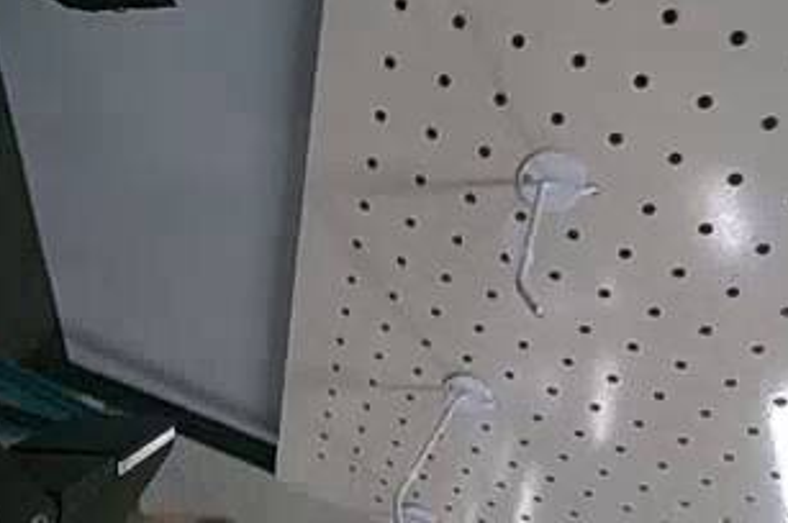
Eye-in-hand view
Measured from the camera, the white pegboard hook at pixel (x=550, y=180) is 11 inches away.
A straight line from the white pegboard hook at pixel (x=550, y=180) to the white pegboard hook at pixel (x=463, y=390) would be 7 inches long.
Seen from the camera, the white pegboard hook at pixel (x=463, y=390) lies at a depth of 15 inches.
